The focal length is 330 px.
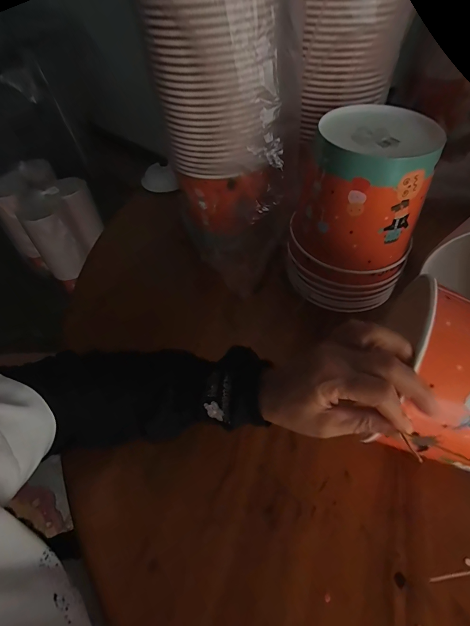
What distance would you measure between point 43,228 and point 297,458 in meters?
1.165

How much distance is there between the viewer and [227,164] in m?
0.430

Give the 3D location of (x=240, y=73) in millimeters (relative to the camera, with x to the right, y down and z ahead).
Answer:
(6, -244, 331)

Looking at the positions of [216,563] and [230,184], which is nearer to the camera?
[216,563]

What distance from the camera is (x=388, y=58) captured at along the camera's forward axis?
412 mm

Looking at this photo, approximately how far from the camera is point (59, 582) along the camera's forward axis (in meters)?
0.254

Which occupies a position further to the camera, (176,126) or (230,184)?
(230,184)

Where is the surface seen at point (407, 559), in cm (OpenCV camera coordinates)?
(15.0, 21.5, 28.3)

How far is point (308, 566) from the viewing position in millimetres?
282

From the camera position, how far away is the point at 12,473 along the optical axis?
24.9cm

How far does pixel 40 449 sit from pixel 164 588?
0.510ft

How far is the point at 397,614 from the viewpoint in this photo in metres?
0.261

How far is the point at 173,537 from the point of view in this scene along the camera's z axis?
0.296m

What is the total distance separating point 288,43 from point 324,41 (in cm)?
8.7

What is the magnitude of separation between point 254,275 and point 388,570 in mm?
367

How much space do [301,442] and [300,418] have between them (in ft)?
0.380

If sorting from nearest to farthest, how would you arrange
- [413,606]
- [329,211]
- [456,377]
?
[456,377] → [413,606] → [329,211]

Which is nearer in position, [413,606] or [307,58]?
[413,606]

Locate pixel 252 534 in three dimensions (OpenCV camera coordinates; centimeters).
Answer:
(1.5, 20.1, 29.5)

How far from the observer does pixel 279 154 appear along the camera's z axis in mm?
380

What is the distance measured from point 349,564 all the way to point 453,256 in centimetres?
36.2

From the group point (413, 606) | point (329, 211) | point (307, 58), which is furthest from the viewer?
point (307, 58)

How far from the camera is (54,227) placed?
1.155 meters
